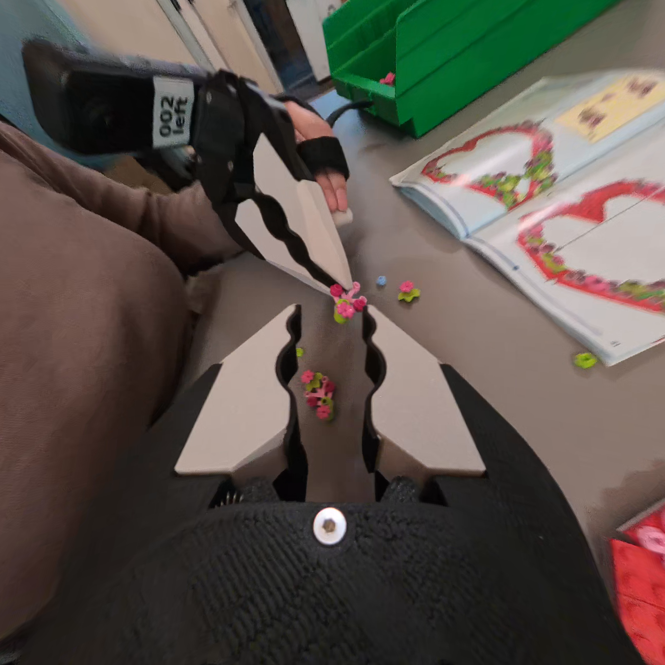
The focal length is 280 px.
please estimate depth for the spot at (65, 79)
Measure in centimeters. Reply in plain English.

12.4 cm, roughly.

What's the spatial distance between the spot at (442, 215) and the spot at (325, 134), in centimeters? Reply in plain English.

Around 10.8 cm.

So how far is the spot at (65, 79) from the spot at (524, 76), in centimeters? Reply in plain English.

That's roughly 38.8 cm.

